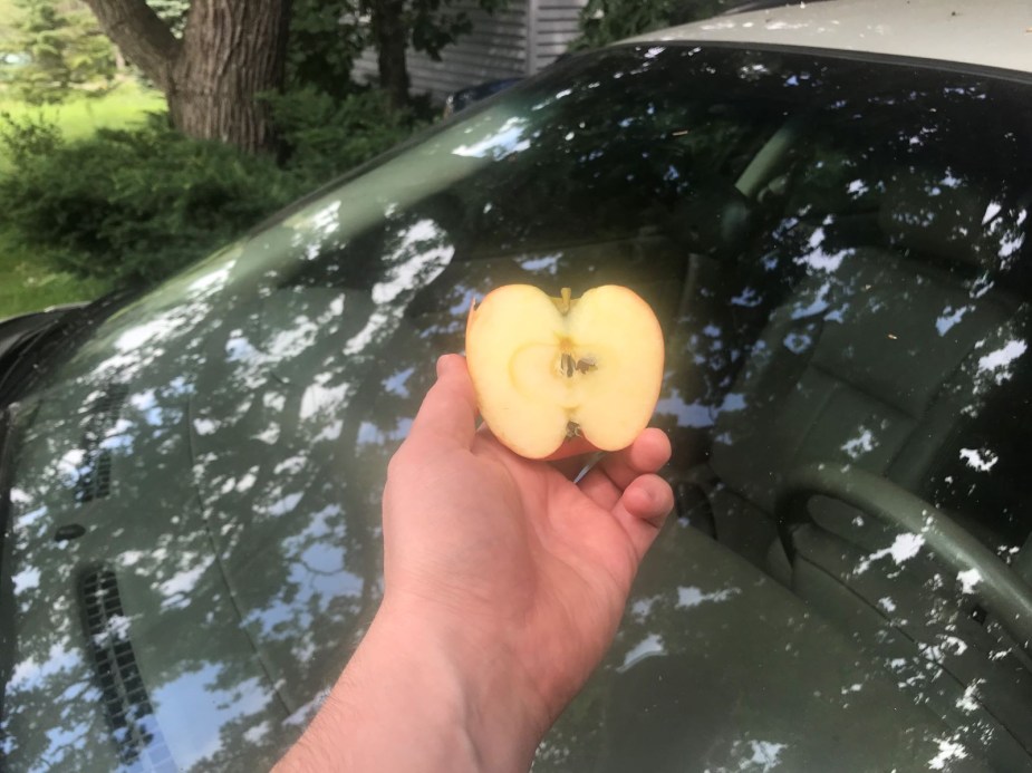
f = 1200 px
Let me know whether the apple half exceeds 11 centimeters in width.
No
